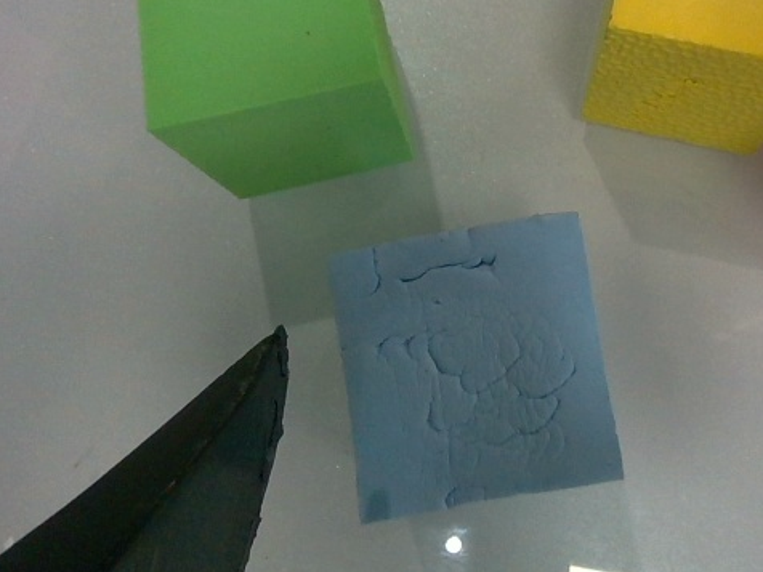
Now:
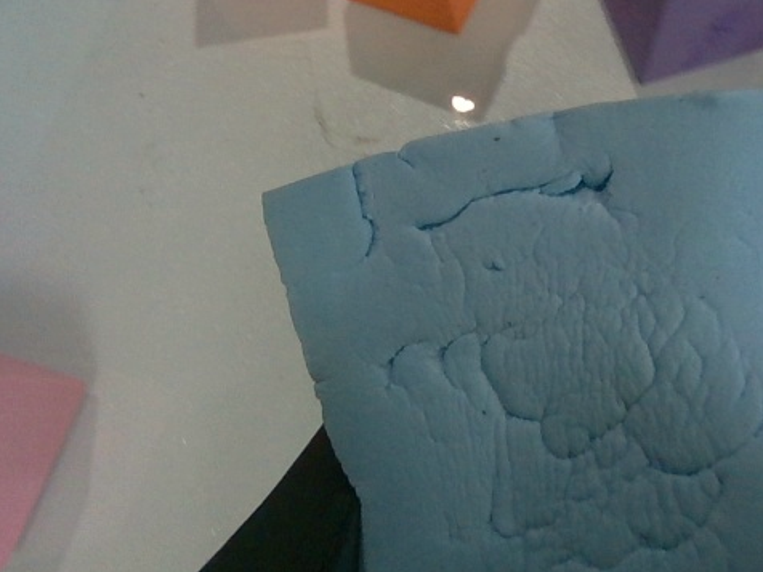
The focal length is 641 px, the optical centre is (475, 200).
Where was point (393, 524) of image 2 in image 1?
moved
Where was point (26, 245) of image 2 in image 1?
out of view
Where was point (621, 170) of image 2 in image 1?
moved
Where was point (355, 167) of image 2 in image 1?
moved
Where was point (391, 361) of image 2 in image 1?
moved
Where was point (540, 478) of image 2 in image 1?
moved
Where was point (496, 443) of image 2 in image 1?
moved
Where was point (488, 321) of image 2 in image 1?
moved
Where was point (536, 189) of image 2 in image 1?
moved
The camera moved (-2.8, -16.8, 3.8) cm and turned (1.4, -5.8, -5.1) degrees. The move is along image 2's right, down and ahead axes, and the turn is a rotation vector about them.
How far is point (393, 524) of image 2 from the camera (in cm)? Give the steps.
Match in image 1: it moved, so can't triangulate
Depth ≈ 6.8 cm
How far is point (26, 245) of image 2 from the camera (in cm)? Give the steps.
Match in image 1: out of view, so can't triangulate
Depth ≈ 26.0 cm
